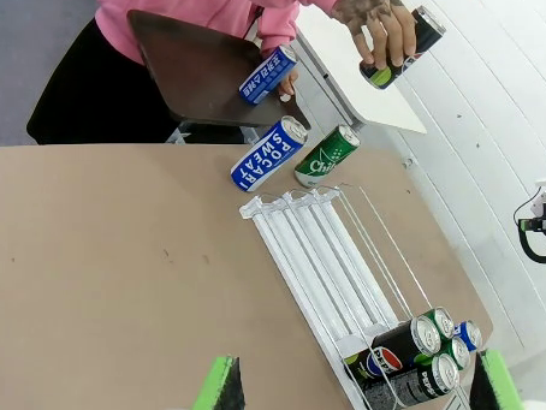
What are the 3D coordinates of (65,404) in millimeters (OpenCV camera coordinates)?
(-196, 182, 345)

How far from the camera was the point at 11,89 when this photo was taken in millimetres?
1491

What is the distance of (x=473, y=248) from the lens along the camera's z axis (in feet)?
6.40

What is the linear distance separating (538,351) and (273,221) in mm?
1797

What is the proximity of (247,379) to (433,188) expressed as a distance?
5.872 feet

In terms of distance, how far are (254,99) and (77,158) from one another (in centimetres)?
42.2

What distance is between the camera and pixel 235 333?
52.0cm

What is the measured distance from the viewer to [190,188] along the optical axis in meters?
0.61

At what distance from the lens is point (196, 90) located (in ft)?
2.46

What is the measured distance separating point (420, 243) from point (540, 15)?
4.638ft

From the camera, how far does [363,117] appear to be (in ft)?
4.04

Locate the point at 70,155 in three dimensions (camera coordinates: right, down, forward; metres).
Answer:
(-0.252, -0.063, 0.501)

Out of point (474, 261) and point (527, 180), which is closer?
point (527, 180)

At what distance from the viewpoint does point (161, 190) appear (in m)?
0.57

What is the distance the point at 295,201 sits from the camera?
2.380 ft

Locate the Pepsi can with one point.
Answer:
[423, 33]

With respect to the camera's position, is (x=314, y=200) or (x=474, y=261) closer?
(x=314, y=200)

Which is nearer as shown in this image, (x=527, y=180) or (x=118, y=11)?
(x=118, y=11)
